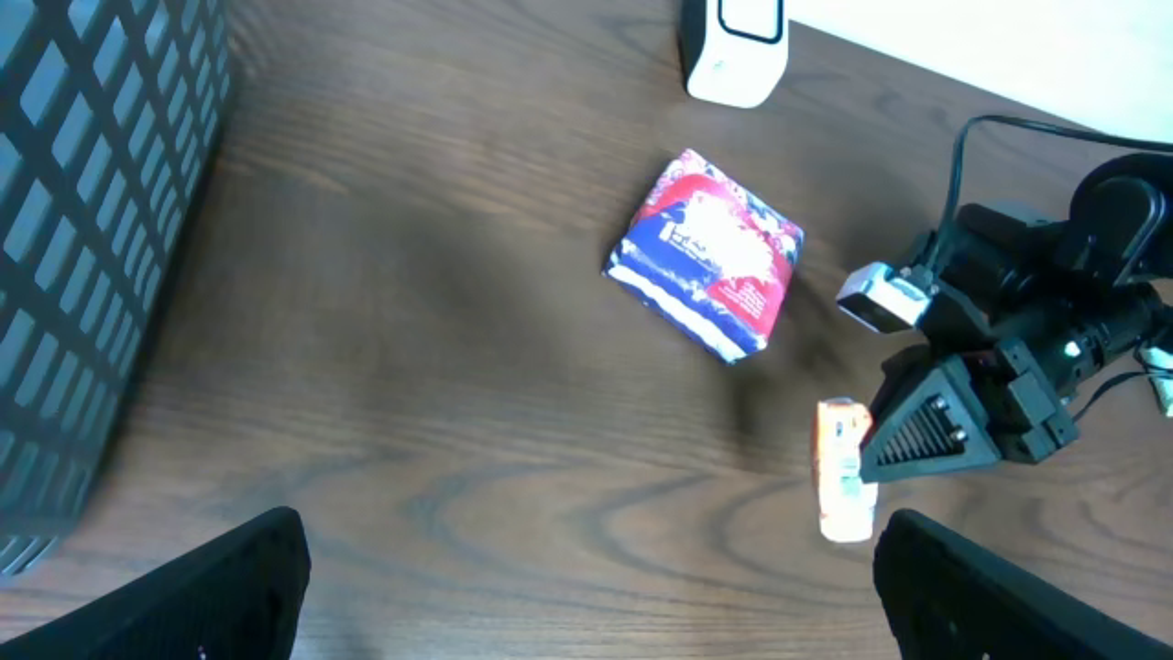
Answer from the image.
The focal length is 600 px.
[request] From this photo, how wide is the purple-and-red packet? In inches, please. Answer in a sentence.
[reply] I'd say 5.4 inches.
